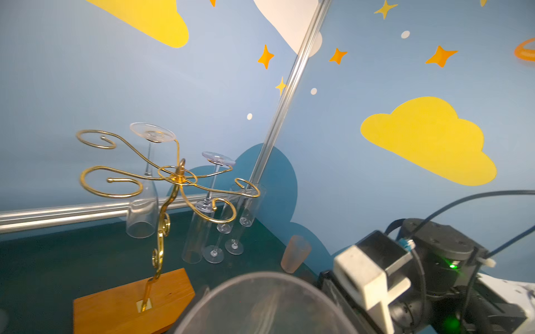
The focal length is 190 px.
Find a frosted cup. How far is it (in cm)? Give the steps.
Location: (298, 248)
Edge pixels: (285, 249), (304, 259)
Apparent span = √((304 - 285)² + (259 - 249)²) = 21 px
Actual span ≈ 7.0 cm
Distance from the camera = focal length · actual span / apparent span = 190 · 7.0 / 21 = 63.3 cm
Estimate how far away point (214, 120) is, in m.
0.627
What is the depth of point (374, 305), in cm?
15.7
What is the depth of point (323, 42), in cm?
70.6
